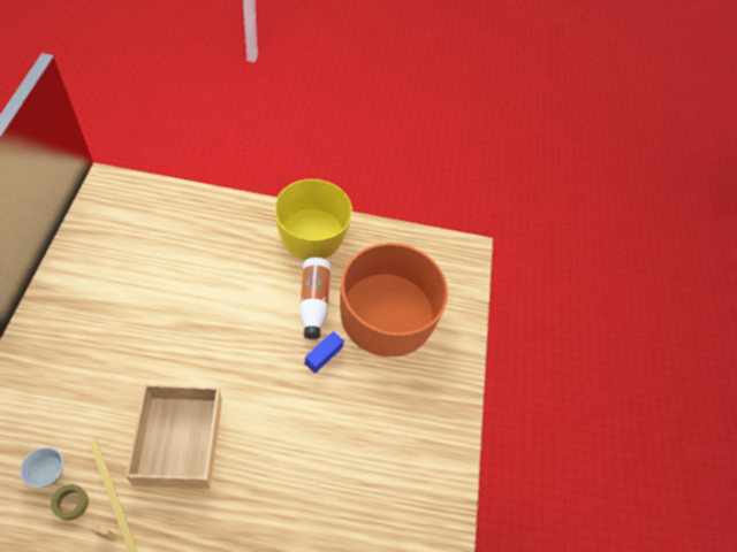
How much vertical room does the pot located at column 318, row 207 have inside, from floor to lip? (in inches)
3

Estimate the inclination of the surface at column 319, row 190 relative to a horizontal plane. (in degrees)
85

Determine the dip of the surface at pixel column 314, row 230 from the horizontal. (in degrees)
0

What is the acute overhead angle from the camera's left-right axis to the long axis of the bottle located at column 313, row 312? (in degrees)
89

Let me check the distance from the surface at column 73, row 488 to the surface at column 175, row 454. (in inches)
6

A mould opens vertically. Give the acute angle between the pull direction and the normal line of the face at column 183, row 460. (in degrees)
0

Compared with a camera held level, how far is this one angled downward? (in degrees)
57

